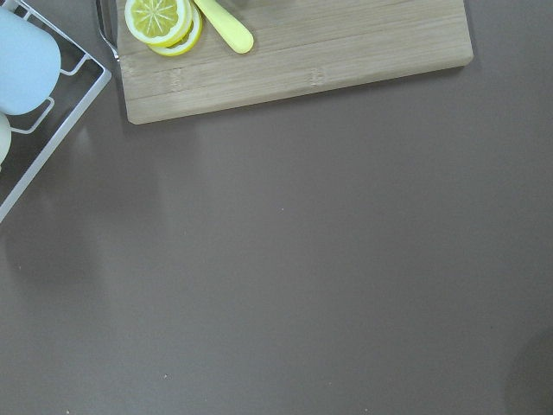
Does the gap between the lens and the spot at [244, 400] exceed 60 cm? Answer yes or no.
no

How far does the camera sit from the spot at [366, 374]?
37.7 cm

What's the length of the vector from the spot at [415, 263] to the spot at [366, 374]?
11.4 cm

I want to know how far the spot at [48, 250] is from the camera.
40.3 cm

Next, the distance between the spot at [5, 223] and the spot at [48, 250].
5.4 cm

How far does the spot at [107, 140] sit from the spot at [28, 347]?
22.3 cm

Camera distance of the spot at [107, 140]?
40.1 cm

